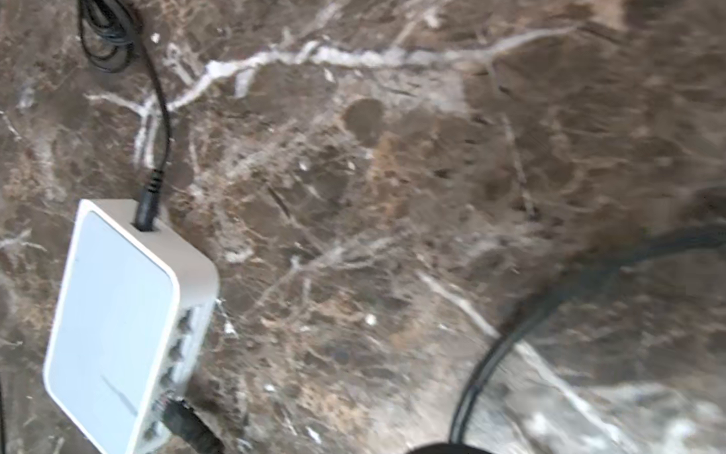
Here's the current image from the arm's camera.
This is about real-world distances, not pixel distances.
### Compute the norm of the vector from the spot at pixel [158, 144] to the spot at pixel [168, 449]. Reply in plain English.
The distance separating the spot at pixel [158, 144] and the spot at pixel [168, 449] is roughly 144 mm.

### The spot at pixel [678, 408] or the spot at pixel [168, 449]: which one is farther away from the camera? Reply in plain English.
Between the spot at pixel [678, 408] and the spot at pixel [168, 449], the greater distance from the camera belongs to the spot at pixel [168, 449].

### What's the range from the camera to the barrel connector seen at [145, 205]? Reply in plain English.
The camera sees the barrel connector seen at [145, 205] at a depth of 210 mm.

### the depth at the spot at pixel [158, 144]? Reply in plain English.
The z-distance from the camera to the spot at pixel [158, 144] is 220 mm.

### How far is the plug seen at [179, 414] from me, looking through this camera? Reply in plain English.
Measured from the camera, the plug seen at [179, 414] is 206 mm away.

